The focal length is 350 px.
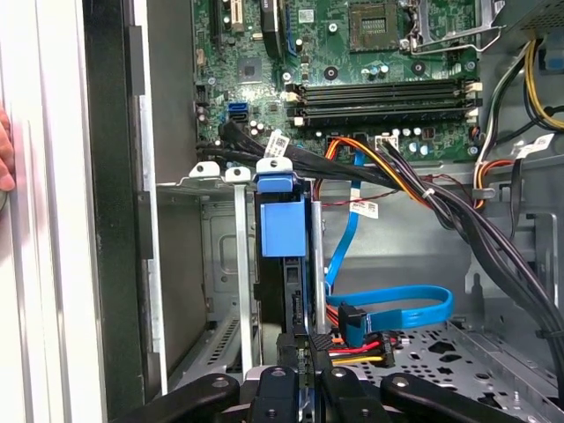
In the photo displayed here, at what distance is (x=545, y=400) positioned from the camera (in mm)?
184

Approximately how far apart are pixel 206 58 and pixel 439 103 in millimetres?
204

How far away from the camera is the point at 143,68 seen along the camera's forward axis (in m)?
0.161

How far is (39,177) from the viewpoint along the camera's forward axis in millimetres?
343

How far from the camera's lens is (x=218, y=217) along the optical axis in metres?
0.327

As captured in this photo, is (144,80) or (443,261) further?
(443,261)

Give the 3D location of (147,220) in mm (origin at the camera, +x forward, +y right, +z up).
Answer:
(162, -62, -2)

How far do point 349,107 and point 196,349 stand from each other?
231mm

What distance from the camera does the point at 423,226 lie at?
0.322m

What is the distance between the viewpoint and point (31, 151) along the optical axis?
342 millimetres

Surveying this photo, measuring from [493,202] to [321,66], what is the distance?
18.0 cm

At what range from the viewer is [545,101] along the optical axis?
30.4cm

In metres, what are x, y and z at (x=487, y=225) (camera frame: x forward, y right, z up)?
(0.228, 0.137, -0.006)

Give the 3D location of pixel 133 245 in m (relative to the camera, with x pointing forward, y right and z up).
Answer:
(0.158, -0.066, -0.014)

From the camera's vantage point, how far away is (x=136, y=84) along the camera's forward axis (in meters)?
0.160

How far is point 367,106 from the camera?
0.970ft

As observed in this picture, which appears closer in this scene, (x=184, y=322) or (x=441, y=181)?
(x=184, y=322)

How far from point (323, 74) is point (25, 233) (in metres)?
0.326

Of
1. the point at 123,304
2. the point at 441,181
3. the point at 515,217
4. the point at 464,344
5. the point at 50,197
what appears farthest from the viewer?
the point at 50,197

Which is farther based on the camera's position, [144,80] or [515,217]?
[515,217]

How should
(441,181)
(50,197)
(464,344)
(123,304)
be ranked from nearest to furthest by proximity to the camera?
(123,304), (464,344), (441,181), (50,197)

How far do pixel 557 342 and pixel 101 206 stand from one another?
0.794 ft

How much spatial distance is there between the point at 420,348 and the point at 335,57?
9.96 inches
